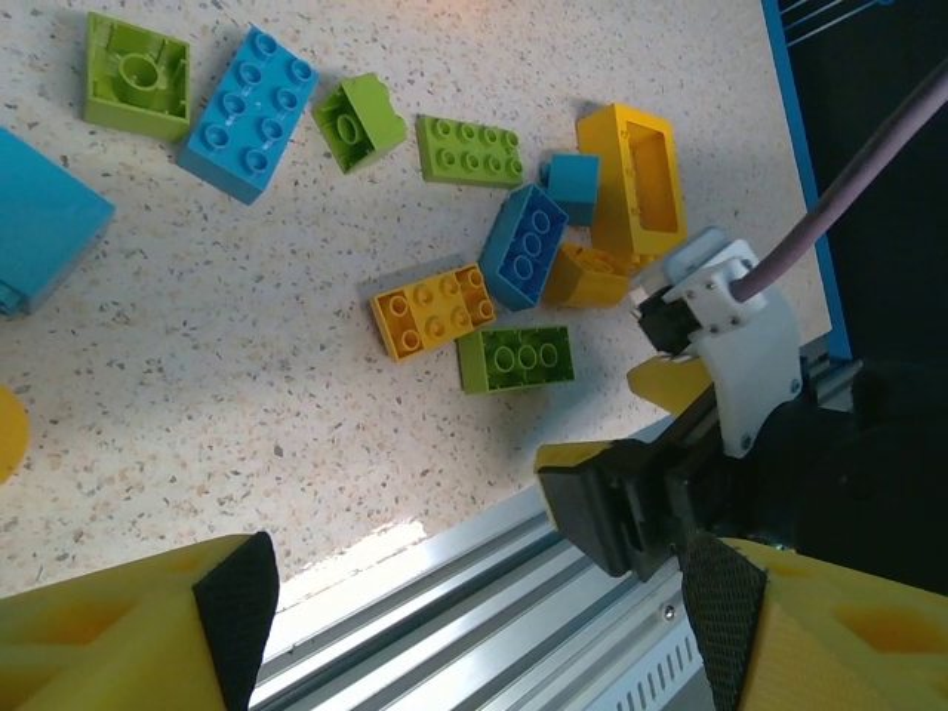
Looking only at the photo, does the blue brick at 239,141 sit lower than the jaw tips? No.
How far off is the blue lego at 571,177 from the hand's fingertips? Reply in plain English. Straight-line range from the fingertips to the blue lego at 571,177: 29.4 cm.
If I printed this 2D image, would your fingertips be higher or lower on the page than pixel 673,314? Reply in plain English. In the 2D image, the fingertips appear lower than pixel 673,314.
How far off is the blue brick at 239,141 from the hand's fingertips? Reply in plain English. Straight-line range from the fingertips to the blue brick at 239,141: 19.9 cm.
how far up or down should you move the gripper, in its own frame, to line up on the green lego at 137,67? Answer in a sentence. The gripper's vertical error to the green lego at 137,67, expressed in its own frame, is 7.2 cm up.
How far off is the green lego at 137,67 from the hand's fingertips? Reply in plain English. Straight-line range from the fingertips to the green lego at 137,67: 21.6 cm.
